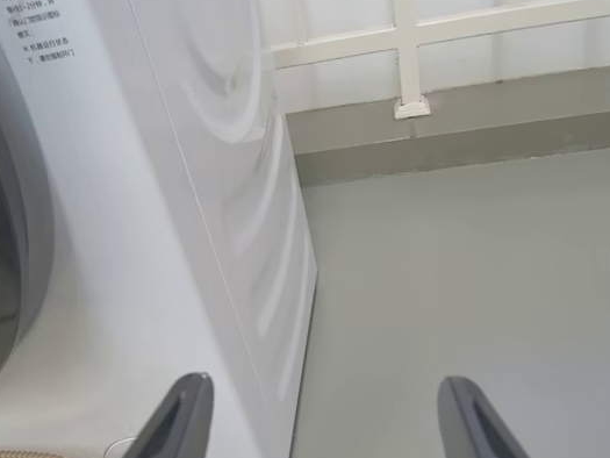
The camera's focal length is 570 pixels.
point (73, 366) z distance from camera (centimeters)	44
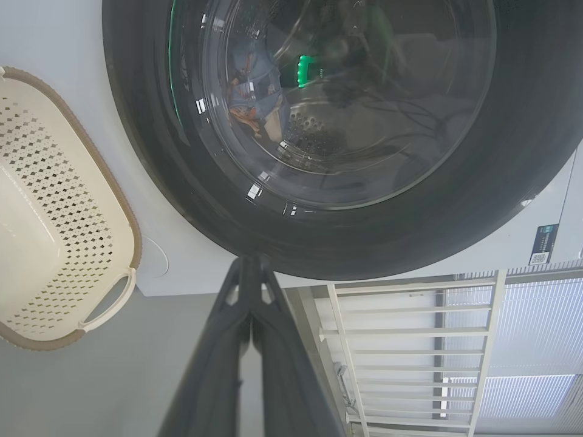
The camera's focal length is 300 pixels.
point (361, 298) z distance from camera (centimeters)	169
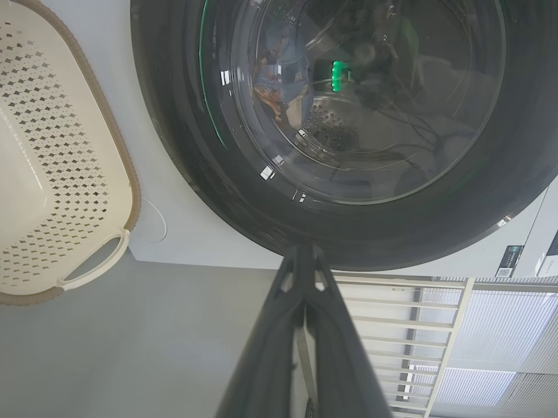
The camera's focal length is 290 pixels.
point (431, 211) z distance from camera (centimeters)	32
